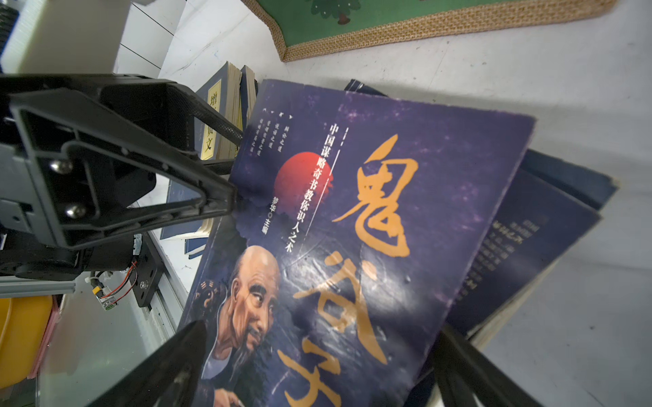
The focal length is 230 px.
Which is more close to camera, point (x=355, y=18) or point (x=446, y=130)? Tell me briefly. Point (x=446, y=130) sits closer.
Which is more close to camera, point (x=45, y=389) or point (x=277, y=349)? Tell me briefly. Point (x=277, y=349) sits closer.
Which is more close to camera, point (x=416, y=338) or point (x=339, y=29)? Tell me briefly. Point (x=416, y=338) sits closer.
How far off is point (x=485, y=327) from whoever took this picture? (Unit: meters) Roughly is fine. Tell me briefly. I'd estimate 0.09 m.
